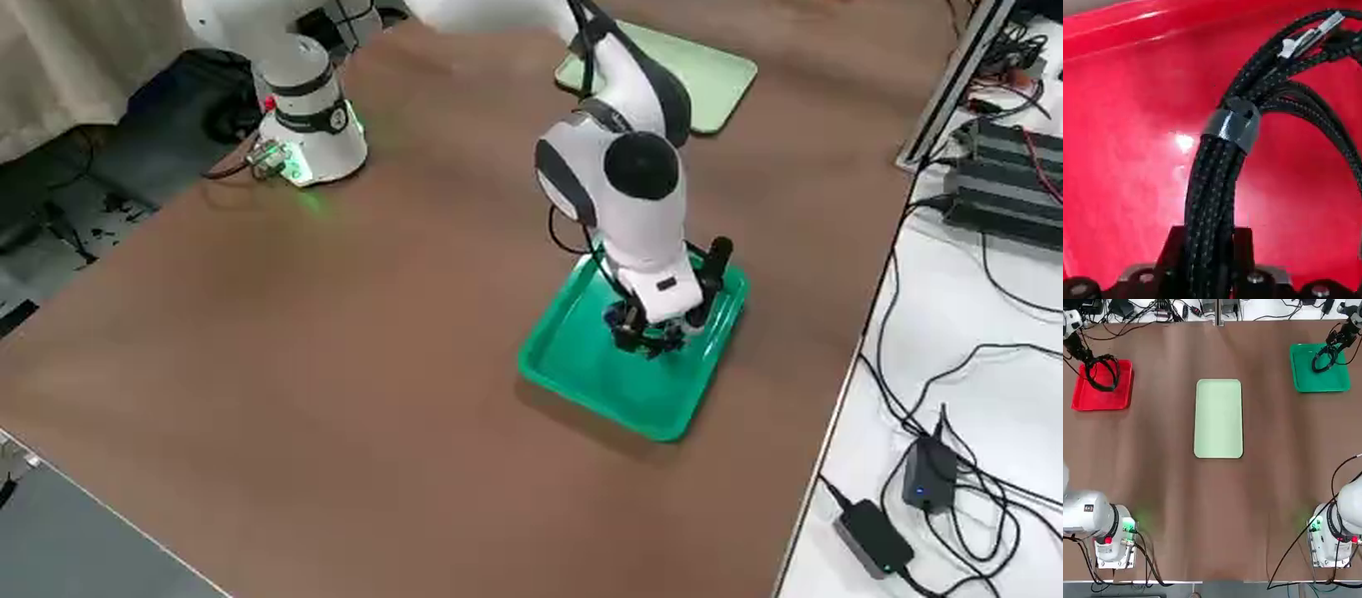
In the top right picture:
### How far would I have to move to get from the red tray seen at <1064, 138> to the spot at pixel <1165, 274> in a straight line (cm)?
20.5

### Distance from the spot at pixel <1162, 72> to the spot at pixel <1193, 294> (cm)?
18.2

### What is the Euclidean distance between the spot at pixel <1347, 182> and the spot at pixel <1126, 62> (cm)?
19.4

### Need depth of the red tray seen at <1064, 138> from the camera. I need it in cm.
29.3

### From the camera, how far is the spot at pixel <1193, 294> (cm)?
13.9

